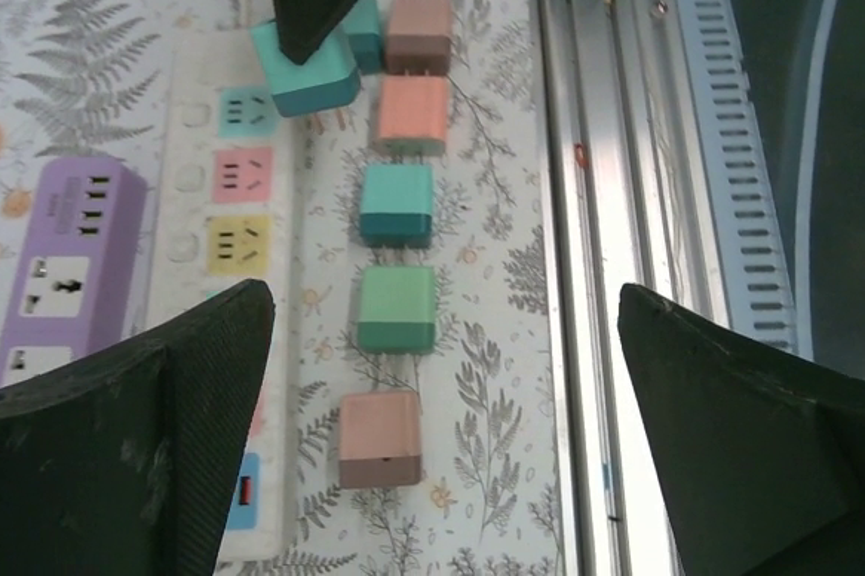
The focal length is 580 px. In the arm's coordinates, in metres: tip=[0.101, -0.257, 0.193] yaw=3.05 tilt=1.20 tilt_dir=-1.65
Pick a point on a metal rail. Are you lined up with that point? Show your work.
Metal rail: at (607, 161)
Going straight down, the gripper lands at: (462, 362)
Offset right in the picture: about 0.092 m
Offset up in the picture: about 0.124 m
Picture right, in the arm's axes = (cos(yaw), sin(yaw)) = (cos(3.05), sin(3.05)) = (-0.996, 0.091)
Picture up, in the arm's axes = (-sin(yaw), cos(yaw)) = (-0.091, -0.996)
Move = offset right * picture right + offset up * picture up = 0.092 * (-0.996, 0.091) + 0.124 * (-0.091, -0.996) = (-0.103, -0.115) m
Goal = tip + move = (0.101, -0.257) + (-0.103, -0.115) = (-0.002, -0.372) m
Distance to move = sqrt((-0.103)^2 + (-0.115)^2) = 0.154 m
Lined up (within 0.02 m)? 0.154 >= 0.02, so no
